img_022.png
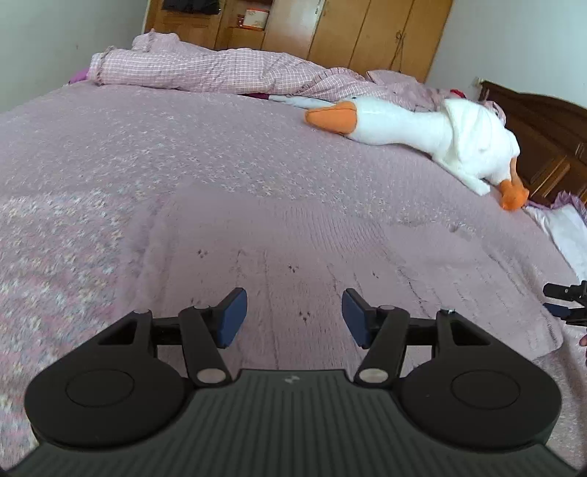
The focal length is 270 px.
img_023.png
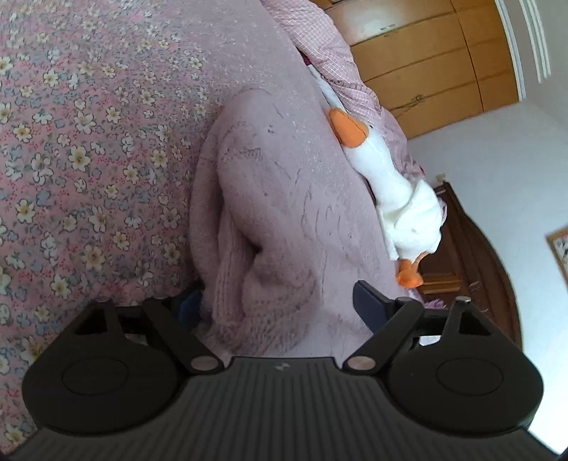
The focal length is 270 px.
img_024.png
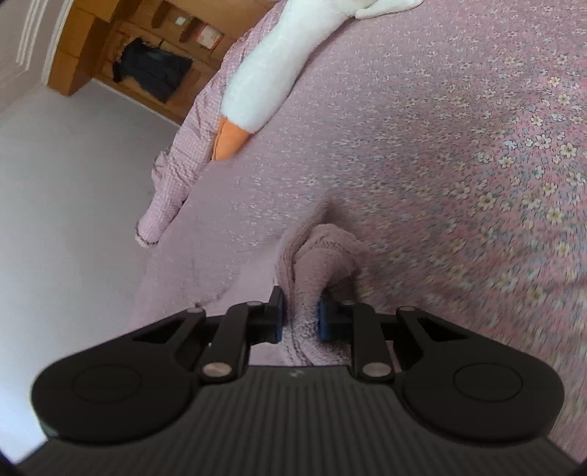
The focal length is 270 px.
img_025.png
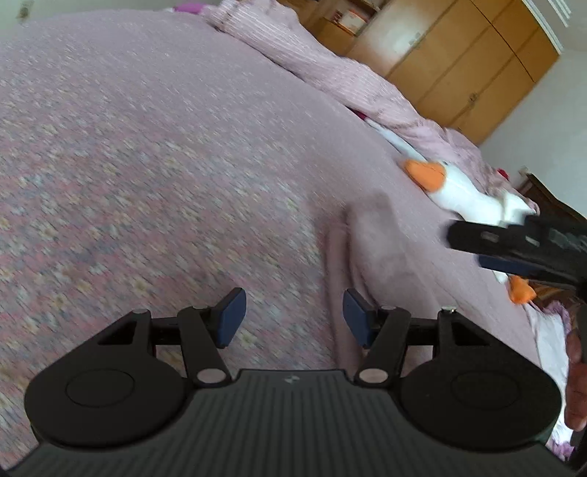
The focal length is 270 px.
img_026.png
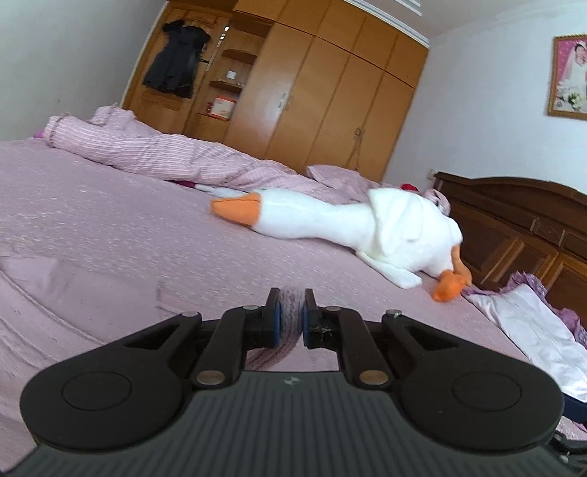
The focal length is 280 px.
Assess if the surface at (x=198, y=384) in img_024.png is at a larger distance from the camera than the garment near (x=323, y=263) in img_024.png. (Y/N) N
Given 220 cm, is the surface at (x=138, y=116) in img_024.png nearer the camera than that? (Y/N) N
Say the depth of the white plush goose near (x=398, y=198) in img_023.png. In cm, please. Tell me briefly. 86.9 cm.
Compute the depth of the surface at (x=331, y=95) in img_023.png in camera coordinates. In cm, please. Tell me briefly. Close to 82.0 cm.
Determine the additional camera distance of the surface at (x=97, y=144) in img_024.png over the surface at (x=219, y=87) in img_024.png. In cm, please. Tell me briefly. Looks like 145.9 cm.
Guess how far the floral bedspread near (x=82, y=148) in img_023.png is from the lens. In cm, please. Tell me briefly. Depth: 9.3 cm.
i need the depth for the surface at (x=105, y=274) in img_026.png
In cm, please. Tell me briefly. Estimated at 28.6 cm.
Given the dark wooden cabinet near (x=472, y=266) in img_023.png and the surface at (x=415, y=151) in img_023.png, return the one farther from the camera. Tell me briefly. The surface at (x=415, y=151) in img_023.png sits farther back.
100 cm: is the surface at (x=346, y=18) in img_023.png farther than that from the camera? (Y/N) Y
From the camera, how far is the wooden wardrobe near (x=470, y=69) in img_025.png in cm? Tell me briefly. About 190.6 cm.
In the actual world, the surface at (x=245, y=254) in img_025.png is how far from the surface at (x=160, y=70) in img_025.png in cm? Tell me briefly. It's about 28.5 cm.
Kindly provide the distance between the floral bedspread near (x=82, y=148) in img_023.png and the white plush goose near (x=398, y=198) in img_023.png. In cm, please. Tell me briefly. Close to 92.0 cm.
